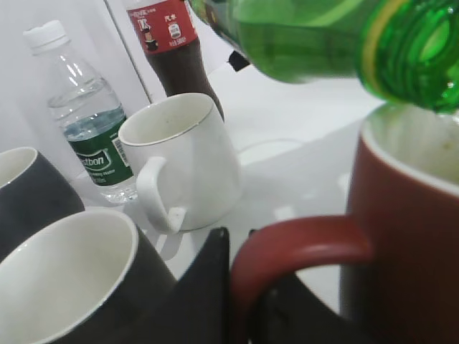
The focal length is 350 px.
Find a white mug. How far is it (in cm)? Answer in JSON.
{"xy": [183, 161], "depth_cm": 25.7}
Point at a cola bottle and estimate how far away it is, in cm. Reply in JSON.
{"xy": [176, 54], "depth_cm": 35.9}
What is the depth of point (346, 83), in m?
0.426
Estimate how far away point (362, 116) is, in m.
0.356
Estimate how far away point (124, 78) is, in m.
0.475
